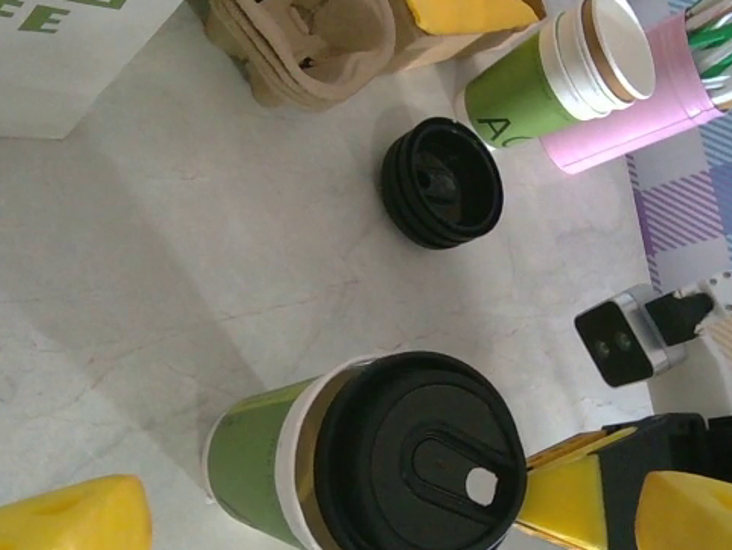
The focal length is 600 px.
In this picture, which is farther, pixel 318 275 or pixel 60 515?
pixel 318 275

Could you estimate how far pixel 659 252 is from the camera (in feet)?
2.54

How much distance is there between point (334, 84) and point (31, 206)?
0.17 meters

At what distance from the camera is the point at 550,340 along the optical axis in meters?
0.54

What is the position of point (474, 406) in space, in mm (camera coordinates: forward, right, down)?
(229, 42, 51)

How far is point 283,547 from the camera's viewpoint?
12.58 inches

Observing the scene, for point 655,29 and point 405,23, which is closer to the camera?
point 405,23

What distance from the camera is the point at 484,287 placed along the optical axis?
49.0 cm

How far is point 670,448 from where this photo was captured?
0.24 m

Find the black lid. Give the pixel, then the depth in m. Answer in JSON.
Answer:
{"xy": [419, 470], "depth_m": 0.212}

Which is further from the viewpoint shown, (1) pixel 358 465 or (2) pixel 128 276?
(2) pixel 128 276

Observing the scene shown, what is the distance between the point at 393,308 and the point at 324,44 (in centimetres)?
18.0

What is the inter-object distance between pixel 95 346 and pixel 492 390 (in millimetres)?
182

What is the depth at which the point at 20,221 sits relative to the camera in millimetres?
273

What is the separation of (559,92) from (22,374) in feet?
1.28

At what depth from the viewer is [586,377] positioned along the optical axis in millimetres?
565

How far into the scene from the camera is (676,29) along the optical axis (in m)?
0.51

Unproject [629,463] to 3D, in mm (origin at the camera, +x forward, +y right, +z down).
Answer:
(230, 104, 74)
